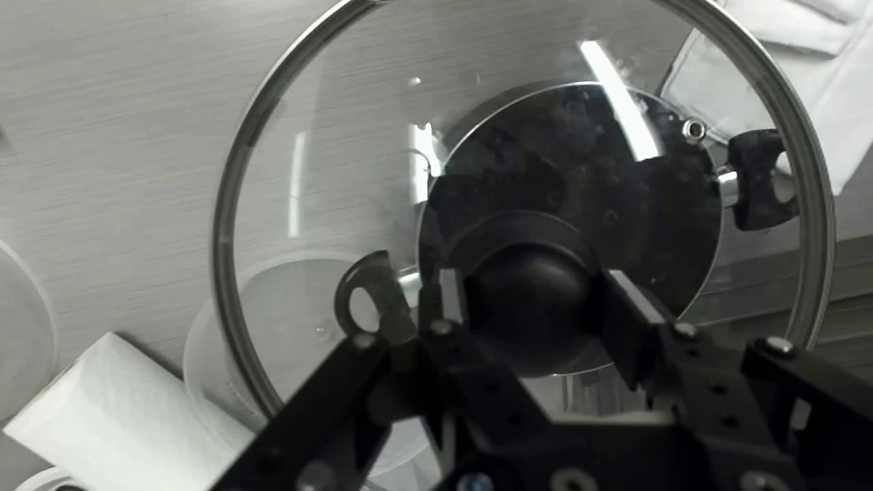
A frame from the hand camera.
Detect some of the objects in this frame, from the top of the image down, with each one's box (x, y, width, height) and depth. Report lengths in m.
- white cloth: [722, 0, 135, 57], 0.425 m
- white paper towel roll: [4, 333, 247, 158], 0.442 m

